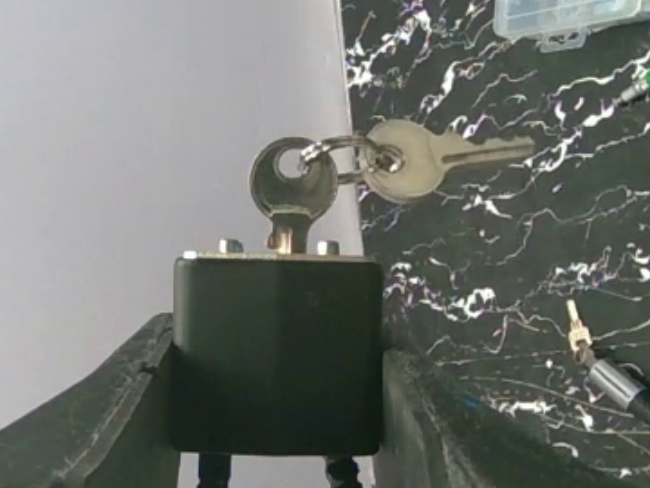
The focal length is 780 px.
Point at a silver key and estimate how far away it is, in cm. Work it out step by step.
Location: (293, 197)
Opposite edges: (251, 195), (336, 195)
Apparent size = 336 − 251 = 85 px
Actual size ≈ 1.4 cm
Distance = focal length × actual size / apparent size = 780 × 1.4 / 85 = 12.8 cm
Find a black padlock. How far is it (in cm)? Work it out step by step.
Location: (277, 313)
Opposite edges: (174, 352), (381, 352)
Apparent size = 381 − 174 = 207 px
Actual size ≈ 3.2 cm
Distance = focal length × actual size / apparent size = 780 × 3.2 / 207 = 12.1 cm
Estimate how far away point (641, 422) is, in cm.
55.7
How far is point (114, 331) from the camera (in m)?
0.748
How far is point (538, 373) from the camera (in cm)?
64.6
